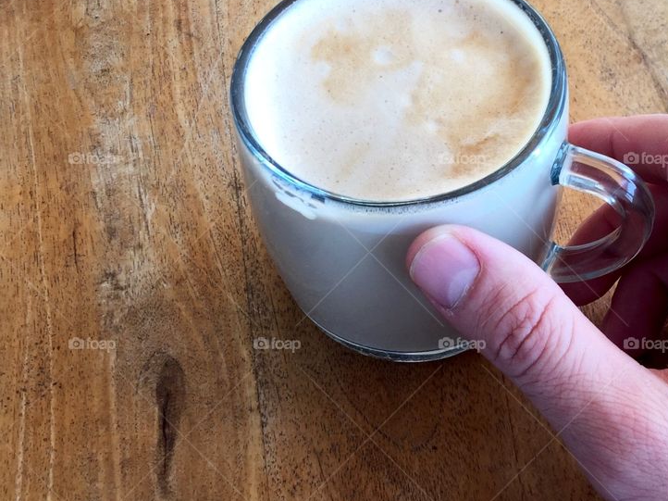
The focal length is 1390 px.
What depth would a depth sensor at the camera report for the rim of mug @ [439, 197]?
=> It's 33.5 cm away.
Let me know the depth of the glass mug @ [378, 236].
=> Around 34.4 cm.
